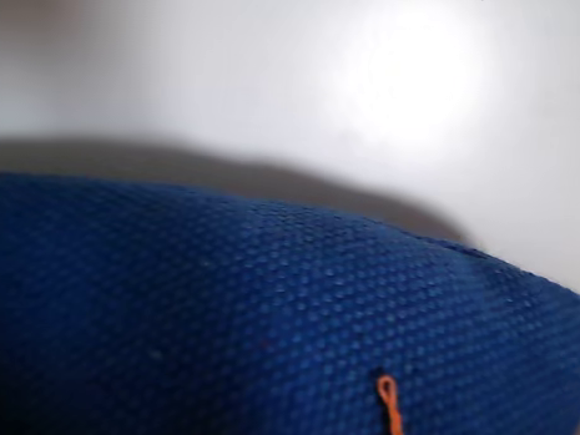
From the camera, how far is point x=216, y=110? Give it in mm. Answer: Approximately 69 mm
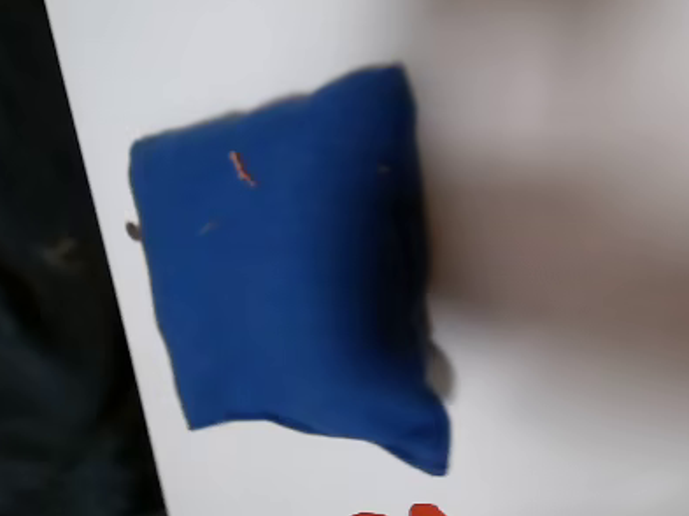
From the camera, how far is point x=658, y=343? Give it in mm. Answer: Approximately 133 mm
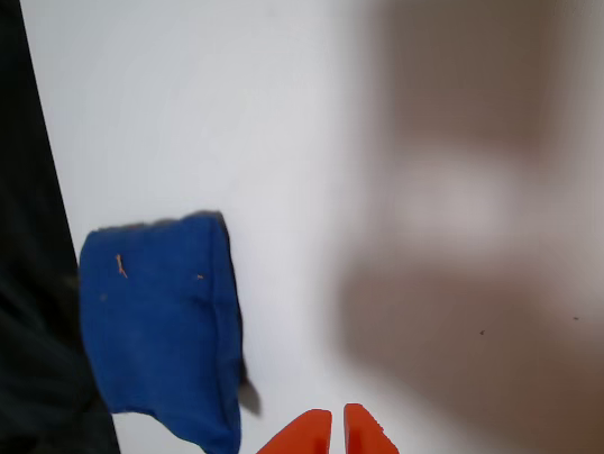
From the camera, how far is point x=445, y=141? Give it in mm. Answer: Approximately 87 mm
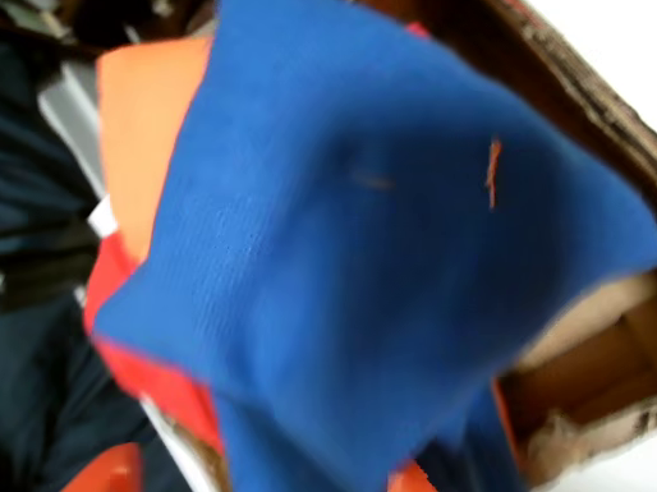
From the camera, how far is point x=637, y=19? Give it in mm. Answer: Approximately 156 mm
